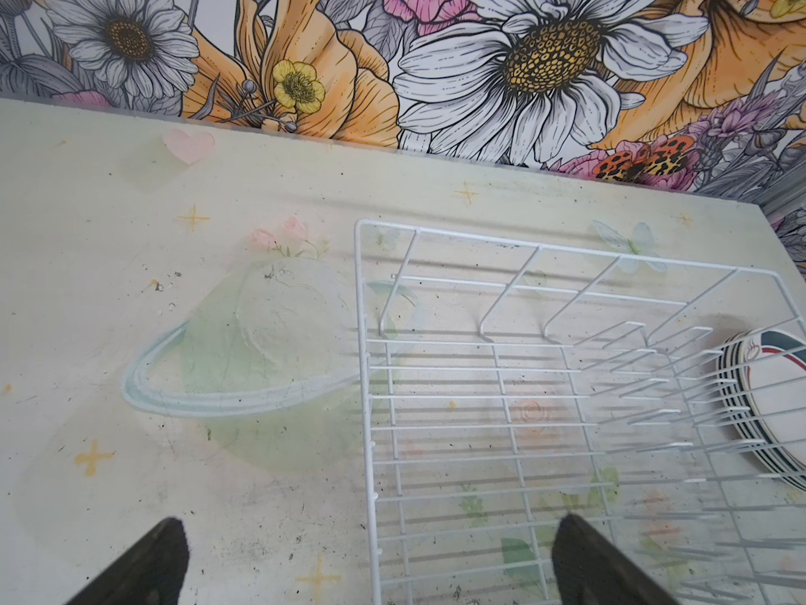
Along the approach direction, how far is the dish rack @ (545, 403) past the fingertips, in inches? 9.9 in.
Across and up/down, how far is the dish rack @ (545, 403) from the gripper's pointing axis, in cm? The sideways and vertical offset from the gripper's axis to the dish rack @ (545, 403) is 18.2 cm to the right and 15.5 cm down.
